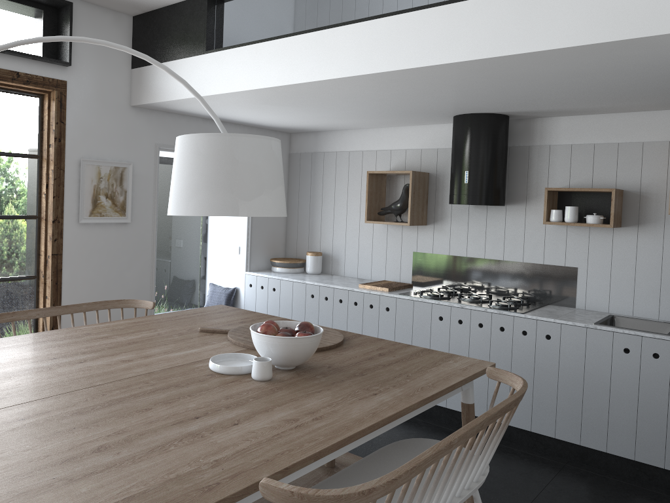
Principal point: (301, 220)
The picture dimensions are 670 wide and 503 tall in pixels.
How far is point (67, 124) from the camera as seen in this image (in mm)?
4150

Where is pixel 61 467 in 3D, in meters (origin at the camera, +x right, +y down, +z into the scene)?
(-0.62, 0.64, 1.49)

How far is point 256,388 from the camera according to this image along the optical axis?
218cm

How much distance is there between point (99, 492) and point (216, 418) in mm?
530

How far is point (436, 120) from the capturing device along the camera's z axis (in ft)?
15.4

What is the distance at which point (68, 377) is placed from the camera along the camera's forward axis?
222 cm

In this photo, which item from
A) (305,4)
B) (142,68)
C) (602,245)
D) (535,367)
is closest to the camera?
(305,4)

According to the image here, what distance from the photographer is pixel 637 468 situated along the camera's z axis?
3.46 metres

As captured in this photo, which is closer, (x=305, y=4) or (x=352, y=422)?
(x=352, y=422)

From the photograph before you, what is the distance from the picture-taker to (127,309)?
15.1 ft

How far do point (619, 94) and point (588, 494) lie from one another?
231 centimetres

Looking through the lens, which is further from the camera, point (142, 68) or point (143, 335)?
point (142, 68)

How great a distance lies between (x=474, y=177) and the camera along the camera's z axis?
4275mm

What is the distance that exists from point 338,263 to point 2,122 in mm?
3103

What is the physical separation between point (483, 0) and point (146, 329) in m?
2.34

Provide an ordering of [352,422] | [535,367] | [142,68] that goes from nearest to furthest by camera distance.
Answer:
[352,422], [535,367], [142,68]

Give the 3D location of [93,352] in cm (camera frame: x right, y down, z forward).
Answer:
(-93, 59, 259)

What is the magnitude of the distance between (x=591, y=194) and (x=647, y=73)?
1.44 m

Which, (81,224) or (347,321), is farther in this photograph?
(347,321)

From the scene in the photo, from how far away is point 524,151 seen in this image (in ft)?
14.6

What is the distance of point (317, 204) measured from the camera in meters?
5.76

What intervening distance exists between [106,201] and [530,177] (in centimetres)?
324

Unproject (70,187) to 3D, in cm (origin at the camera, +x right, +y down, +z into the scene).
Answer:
(-168, -24, 419)
